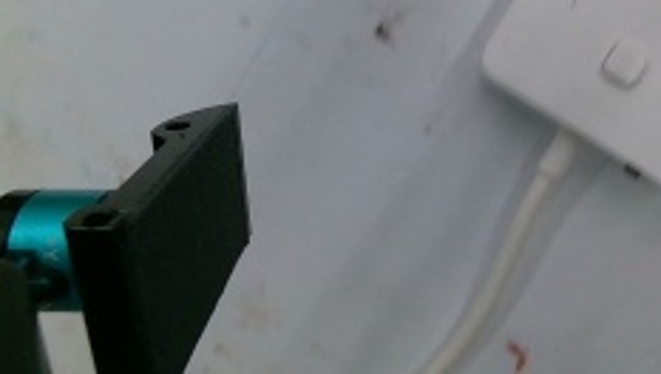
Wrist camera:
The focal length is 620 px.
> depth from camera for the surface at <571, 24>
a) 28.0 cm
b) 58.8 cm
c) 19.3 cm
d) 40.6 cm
c
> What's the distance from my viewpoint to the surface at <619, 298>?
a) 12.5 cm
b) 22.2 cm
b
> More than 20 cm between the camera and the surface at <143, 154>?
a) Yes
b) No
a
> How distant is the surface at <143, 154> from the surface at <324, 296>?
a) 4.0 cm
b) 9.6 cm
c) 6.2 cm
b
